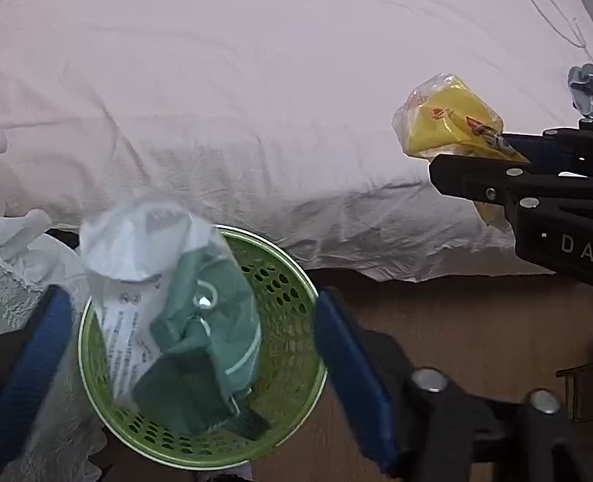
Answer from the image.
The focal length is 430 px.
Of the surface at (x=13, y=119) and the yellow snack bag located at (x=443, y=115), which sits deeper in the scene?
Answer:
surface at (x=13, y=119)
closer one? the pink sheet located at (x=234, y=18) / the green perforated basket located at (x=300, y=296)
Answer:
green perforated basket
Tell me if the surface at (x=313, y=192) is nearer to the camera than 30 inches. Answer yes or no.
Answer:
Yes.
closest to cam between the surface at (x=517, y=390) and the surface at (x=257, y=19)?
Answer:
surface at (x=257, y=19)
Using depth, how far is the yellow snack bag located at (x=443, y=115) from the pink sheet located at (x=234, y=18) in inches? Leave out the unit.
Answer:
21.2
